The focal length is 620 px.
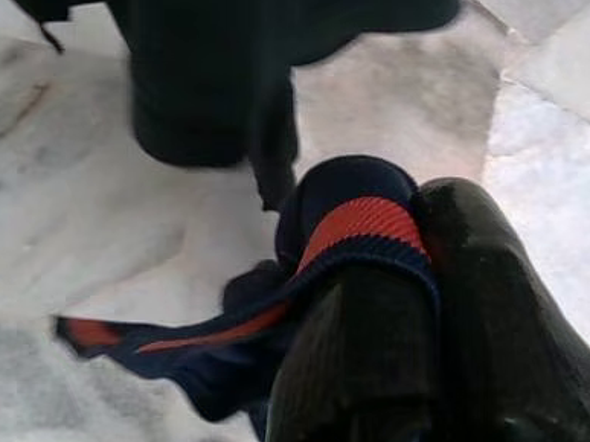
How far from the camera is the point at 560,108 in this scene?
71.3 cm

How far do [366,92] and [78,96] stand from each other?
32.4 centimetres

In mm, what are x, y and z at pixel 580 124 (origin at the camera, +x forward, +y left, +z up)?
(710, -331, 112)

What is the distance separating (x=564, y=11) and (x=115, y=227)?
0.581 m

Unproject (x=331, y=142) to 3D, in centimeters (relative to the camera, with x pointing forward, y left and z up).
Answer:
(69.7, -4.2, 8.7)

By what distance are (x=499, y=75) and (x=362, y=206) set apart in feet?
2.295

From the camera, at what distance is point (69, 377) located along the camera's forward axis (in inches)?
25.25

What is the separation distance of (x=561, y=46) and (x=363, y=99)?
0.248m

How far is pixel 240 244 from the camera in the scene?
671 mm

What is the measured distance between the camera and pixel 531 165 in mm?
699

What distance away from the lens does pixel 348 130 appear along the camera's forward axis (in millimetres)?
701

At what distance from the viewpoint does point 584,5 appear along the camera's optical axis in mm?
738

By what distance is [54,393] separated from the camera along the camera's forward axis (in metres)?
0.638

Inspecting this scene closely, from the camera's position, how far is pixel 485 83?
71.6cm

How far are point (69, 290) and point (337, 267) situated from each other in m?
0.643

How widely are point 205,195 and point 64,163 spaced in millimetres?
158

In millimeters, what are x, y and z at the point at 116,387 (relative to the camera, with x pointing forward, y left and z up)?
(640, 184, -174)

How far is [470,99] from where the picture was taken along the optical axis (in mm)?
712
